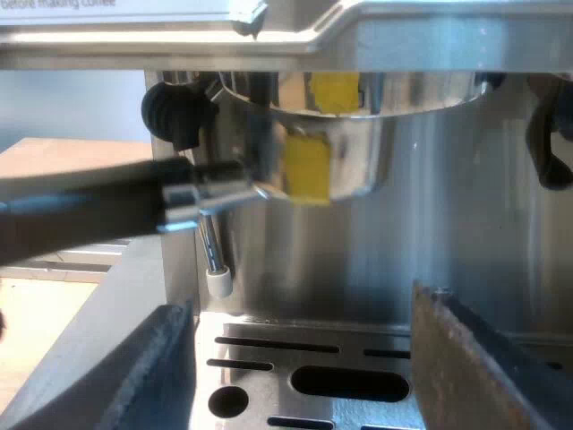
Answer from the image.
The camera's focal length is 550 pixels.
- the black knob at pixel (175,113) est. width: 0.027 meters
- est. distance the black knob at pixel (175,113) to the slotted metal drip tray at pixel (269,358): 0.130 meters
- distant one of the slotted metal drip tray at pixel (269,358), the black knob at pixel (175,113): the slotted metal drip tray
